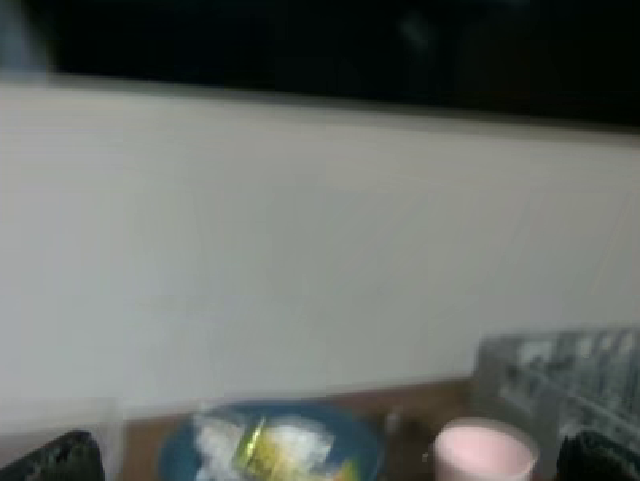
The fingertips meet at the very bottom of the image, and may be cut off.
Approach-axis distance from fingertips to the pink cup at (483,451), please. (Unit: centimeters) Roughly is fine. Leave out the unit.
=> 26
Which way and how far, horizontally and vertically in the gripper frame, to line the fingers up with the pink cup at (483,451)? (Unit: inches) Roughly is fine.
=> 5 to the right; 10 down
